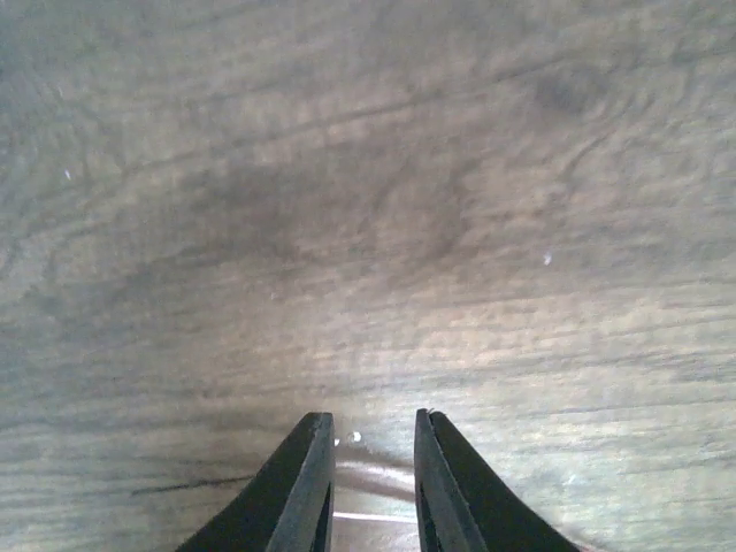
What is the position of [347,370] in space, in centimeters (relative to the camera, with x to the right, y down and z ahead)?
(-0.6, 3.1, 14.5)

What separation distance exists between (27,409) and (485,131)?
0.631 ft

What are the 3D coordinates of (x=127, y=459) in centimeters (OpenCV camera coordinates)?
(-8.8, 6.8, 16.4)

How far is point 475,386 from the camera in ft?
0.45

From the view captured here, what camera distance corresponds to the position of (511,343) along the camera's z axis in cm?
13.5

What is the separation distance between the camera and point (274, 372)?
0.490 feet

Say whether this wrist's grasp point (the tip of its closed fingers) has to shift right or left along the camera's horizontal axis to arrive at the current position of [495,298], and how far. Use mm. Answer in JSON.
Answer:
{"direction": "right", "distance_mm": 37}

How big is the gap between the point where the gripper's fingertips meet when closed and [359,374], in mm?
49

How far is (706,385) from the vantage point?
126mm

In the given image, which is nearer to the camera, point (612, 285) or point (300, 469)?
point (300, 469)

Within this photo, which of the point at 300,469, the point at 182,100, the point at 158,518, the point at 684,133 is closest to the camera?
the point at 300,469

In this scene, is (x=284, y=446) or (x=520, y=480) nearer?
(x=284, y=446)

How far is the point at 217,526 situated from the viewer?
5.4cm

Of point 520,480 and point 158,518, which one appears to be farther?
point 158,518

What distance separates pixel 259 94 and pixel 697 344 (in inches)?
5.85

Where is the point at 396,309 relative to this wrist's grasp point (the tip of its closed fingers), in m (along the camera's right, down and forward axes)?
(0.008, -0.024, 0.045)

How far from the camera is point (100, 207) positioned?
0.503ft

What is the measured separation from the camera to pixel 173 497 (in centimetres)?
16.2

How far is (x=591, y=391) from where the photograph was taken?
0.13 metres

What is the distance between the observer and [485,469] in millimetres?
68

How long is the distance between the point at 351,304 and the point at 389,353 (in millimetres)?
20

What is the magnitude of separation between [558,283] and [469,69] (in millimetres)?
67

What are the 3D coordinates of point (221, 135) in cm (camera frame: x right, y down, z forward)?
(-4.6, -4.5, 14.3)

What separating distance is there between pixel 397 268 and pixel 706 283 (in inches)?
3.40

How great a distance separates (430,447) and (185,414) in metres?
0.11

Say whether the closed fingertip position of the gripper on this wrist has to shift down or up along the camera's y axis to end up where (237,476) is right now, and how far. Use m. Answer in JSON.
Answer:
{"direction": "down", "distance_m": 0.036}

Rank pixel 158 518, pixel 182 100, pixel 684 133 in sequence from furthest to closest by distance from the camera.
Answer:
1. pixel 158 518
2. pixel 182 100
3. pixel 684 133
